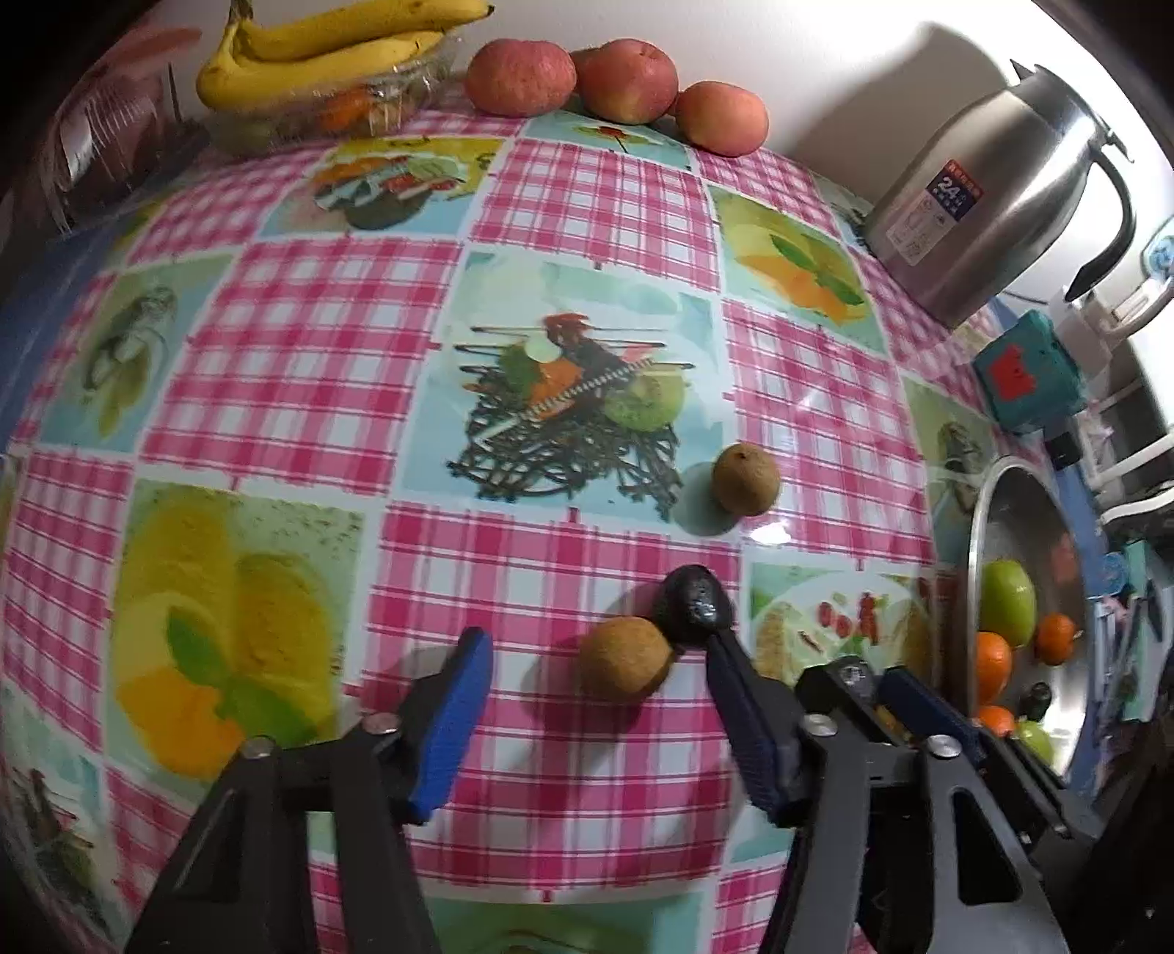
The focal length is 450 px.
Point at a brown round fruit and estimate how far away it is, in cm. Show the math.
Location: (743, 481)
Opposite edges: (725, 509), (766, 452)
Size in the image = √((766 − 725)² + (509 − 452)²) = 70 px
Physical size ≈ 2.4 cm
Distance = focal length × physical size / size in the image = 450 × 2.4 / 70 = 15.4 cm
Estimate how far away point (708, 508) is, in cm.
15.6
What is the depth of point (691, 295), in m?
0.19
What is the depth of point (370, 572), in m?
0.12
